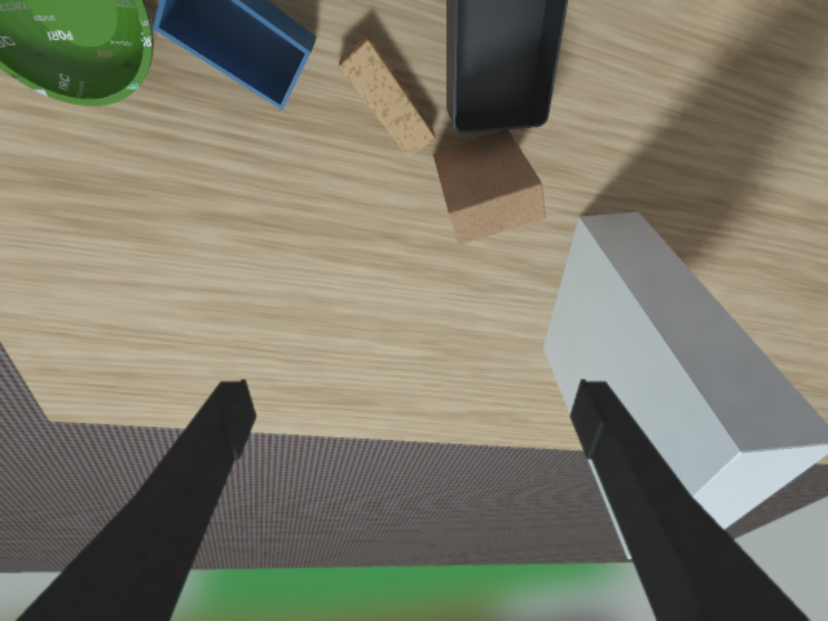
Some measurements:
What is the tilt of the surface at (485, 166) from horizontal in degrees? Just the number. 90
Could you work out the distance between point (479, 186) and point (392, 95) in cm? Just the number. 8
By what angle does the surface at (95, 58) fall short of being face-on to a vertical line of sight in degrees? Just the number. 29
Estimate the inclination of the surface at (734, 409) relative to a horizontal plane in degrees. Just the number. 90
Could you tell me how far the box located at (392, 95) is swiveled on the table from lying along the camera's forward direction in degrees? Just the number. 31
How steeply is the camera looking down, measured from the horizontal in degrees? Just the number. 46
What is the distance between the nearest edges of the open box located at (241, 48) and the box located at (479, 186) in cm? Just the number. 11
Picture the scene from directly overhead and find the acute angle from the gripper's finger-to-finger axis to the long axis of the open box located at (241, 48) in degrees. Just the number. 36
